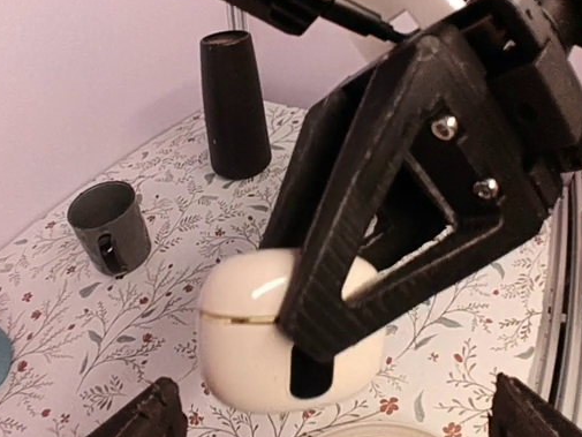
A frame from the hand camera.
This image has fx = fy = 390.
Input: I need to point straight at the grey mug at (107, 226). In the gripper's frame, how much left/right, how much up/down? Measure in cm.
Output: 25 centimeters left, then 10 centimeters down
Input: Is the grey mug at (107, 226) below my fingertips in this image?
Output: no
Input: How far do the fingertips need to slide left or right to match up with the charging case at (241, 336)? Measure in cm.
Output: 2 centimeters left
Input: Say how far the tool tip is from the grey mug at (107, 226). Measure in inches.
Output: ~15 inches
